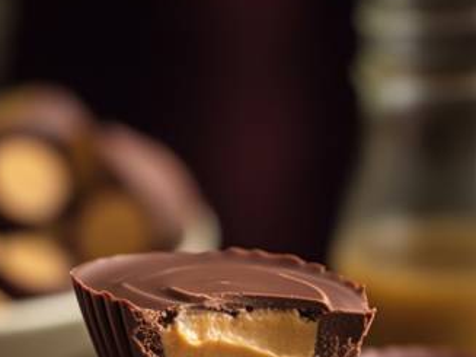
**Compute the depth of the surface at x=376, y=174 in camera coordinates. Measure in mm. Reply in plain English.**
The surface at x=376, y=174 sits about 636 millimeters away.

**Compute the depth of the chocolate peanut butter cup at x=223, y=327 in camera coordinates. Measure in mm. Reply in plain English.**
The chocolate peanut butter cup at x=223, y=327 sits about 428 millimeters away.

**Compute the depth of the surface at x=374, y=5 in camera coordinates. Measure in mm. Reply in plain English.**
The surface at x=374, y=5 sits about 623 millimeters away.

**Compute the depth of the surface at x=54, y=289 in camera coordinates. Measure in mm. Reply in plain English.**
The surface at x=54, y=289 sits about 646 millimeters away.

**Compute the depth of the surface at x=125, y=344 in camera coordinates. Measure in mm. Reply in plain English.**
The surface at x=125, y=344 sits about 426 millimeters away.

**how far away is the surface at x=125, y=344 from the chocolate peanut butter cup at x=223, y=327
Measure in mm. Reply in plain English.**
Roughly 16 millimeters in a straight line.

